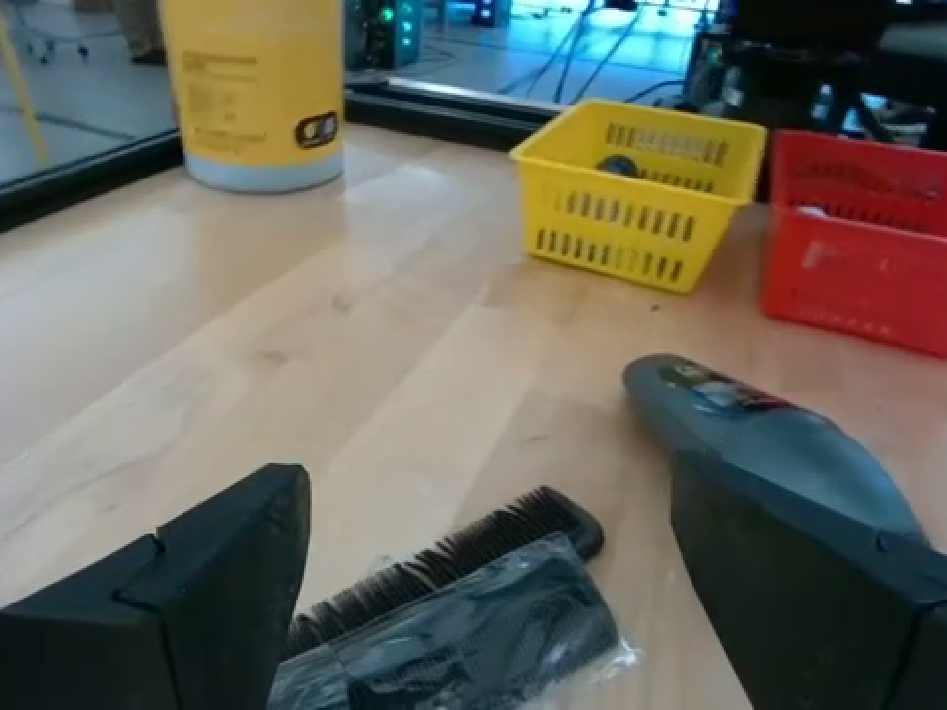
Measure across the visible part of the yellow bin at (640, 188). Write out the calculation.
Physical span ≈ 10.7 cm
Opposite edges: (512, 158), (734, 214)
Span in the image = √((734 - 512)² + (214 - 158)²) = 229 px
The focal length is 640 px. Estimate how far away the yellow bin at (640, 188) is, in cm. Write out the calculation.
Depth = focal length × physical span / span in the image = 640 × 10.7 / 229 = 29.9 cm
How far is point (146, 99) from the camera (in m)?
3.84
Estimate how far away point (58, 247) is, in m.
0.34
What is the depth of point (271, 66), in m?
0.37
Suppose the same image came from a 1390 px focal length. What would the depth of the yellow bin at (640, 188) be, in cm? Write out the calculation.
Depth = focal length × physical span / span in the image = 1390 × 10.7 / 229 = 64.9 cm
